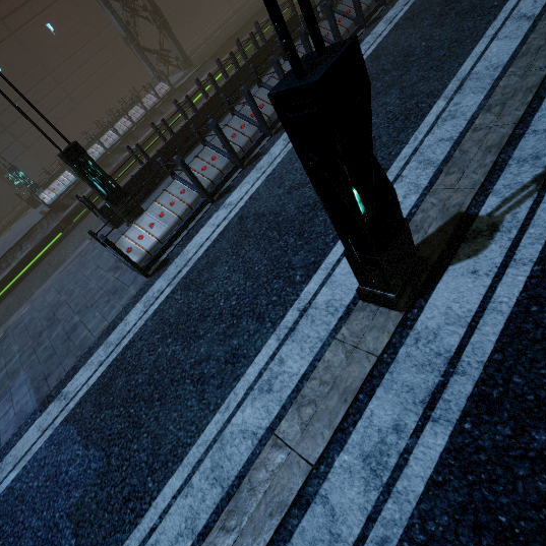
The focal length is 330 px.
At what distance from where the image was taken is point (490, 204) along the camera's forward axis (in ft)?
13.1

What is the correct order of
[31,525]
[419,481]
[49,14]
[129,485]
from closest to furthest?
[419,481] → [129,485] → [31,525] → [49,14]

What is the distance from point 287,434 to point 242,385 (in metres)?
0.91

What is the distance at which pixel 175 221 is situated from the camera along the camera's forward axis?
294 inches

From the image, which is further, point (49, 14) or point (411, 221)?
point (49, 14)

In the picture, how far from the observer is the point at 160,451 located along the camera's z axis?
3914 millimetres

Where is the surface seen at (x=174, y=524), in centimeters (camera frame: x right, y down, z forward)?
(-104, 266, 324)

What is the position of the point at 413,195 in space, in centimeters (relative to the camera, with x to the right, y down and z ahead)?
(195, -106, 472)

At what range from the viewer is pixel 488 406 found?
106 inches

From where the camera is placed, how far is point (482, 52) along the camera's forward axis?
6.16m

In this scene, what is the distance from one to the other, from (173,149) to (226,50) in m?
16.4

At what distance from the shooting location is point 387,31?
9094 mm

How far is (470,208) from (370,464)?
3155mm

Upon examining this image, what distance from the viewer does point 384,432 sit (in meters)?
2.91

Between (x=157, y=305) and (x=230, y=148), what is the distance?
4.06m

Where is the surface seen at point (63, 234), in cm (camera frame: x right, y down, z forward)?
(-1104, -200, 1676)

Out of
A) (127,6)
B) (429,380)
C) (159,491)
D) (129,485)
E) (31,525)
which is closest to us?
(429,380)

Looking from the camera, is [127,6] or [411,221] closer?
[411,221]

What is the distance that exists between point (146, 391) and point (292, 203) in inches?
158

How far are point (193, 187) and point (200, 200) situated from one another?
1.11ft

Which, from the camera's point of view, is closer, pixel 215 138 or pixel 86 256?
pixel 215 138

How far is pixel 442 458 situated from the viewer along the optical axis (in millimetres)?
2597

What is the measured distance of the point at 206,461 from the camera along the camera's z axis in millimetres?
3536
